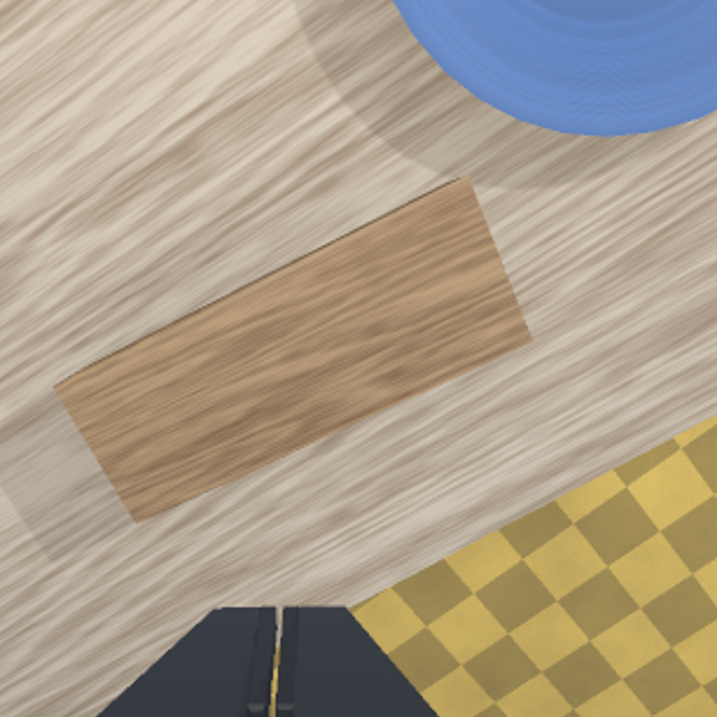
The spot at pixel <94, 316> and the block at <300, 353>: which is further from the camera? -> spot at pixel <94, 316>
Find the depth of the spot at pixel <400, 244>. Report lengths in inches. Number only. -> 9.4
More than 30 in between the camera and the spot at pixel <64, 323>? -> nope
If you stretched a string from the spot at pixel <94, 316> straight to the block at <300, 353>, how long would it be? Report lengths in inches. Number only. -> 3.6
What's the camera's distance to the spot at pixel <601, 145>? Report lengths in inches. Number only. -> 10.9
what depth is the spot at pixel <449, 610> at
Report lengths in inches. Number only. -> 12.2
